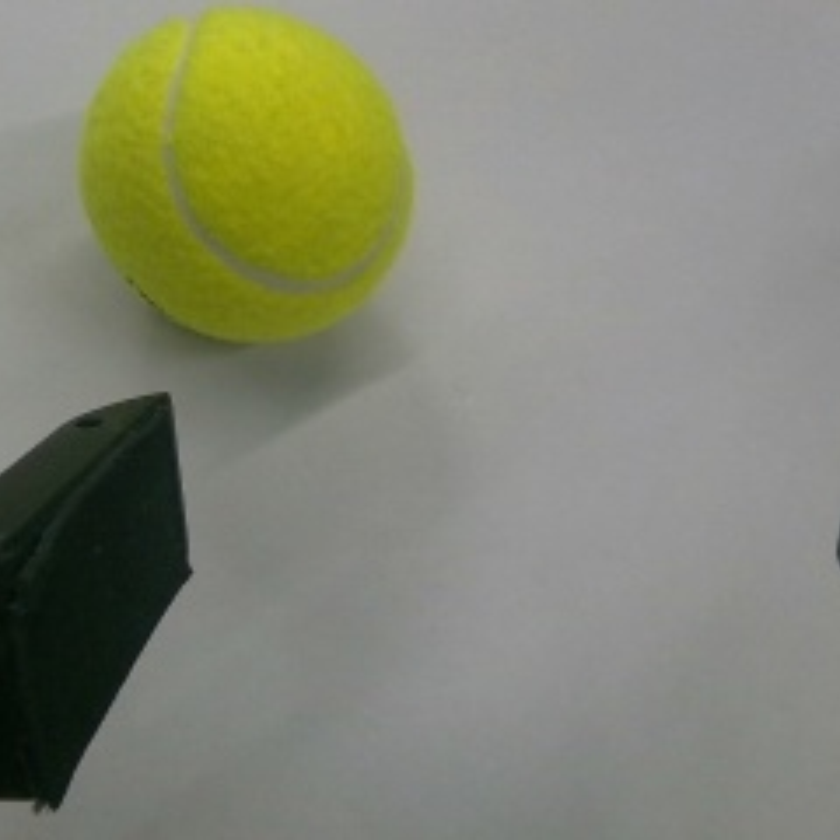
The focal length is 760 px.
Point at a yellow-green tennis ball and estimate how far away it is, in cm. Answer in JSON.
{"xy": [246, 173], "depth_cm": 13.1}
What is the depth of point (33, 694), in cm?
6.6
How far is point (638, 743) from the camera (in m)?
0.17
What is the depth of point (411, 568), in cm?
17.0
